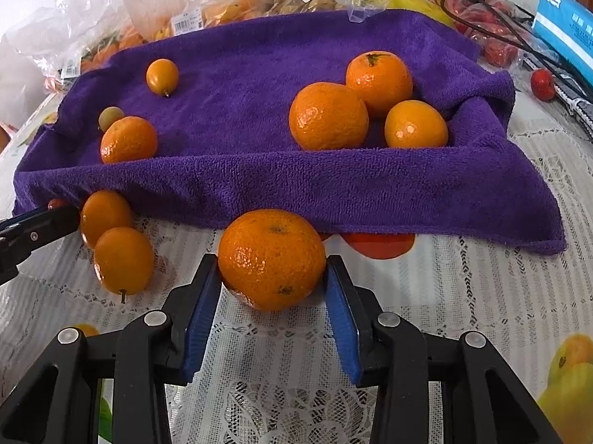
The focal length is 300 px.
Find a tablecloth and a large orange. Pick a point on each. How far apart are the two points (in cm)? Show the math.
Tablecloth: at (460, 318), depth ≈ 9.8 cm
Large orange: at (273, 259), depth ≈ 10.0 cm
Difference across the image ≈ 8.4 cm
Depth difference = 10.0 - 9.8 = 0.2 cm
Distance = √(difference across the image² + depth difference²) = √(8.4² + 0.2²) = 8.4 cm
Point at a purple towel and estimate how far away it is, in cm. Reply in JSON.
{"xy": [267, 168], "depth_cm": 12.8}
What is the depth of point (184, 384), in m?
0.065
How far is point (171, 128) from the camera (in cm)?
22.2
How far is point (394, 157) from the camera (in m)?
0.114
